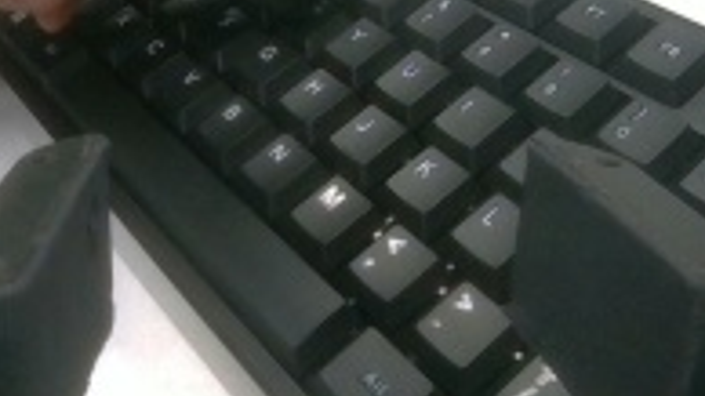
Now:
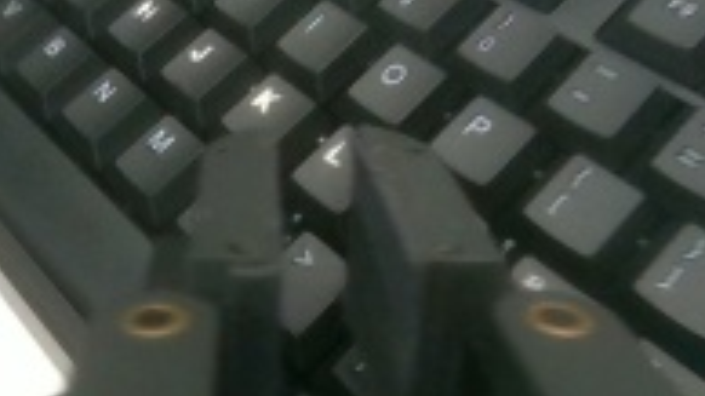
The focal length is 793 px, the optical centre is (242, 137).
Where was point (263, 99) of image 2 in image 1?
[423, 168]
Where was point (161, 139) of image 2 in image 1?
[332, 196]
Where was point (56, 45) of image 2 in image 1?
[233, 111]
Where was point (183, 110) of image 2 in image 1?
[351, 172]
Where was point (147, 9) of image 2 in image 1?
[314, 85]
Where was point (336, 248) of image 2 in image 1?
[493, 296]
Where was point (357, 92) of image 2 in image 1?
[507, 166]
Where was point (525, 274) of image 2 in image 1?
hidden
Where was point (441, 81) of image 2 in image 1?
hidden
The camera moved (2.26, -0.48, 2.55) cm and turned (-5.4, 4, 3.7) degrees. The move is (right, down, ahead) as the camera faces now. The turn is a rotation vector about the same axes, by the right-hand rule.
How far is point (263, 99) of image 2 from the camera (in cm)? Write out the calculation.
Same point in image 1: (423, 168)
Lens distortion: small
Without the rotation = (423, 168) rotated by (5.4, -4, -3.7) degrees = (365, 83)
Disparity in x = 365 - 263 = 102 px
Pixels from centre = 365 - 242 = 123 px
Depth = (focal length * move right - pixels from centre * move ahead) / disparity = (793 * 2.26 - 123 * 2.55) / 102 = (1792.18 - 313.65) / 102 = 1478.53 / 102 = 14.5 cm
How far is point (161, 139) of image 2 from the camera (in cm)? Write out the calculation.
Same point in image 1: (332, 196)
Lens distortion: small
Without the rotation = (332, 196) rotated by (5.4, -4, -3.7) degrees = (277, 117)
Disparity in x = 277 - 161 = 116 px
Pixels from centre = 277 - 242 = 35 px
Depth = (focal length * move right - pixels from centre * move ahead) / disparity = (793 * 2.26 - 35 * 2.55) / 116 = (1792.18 - 89.25) / 116 = 1702.93 / 116 = 14.7 cm
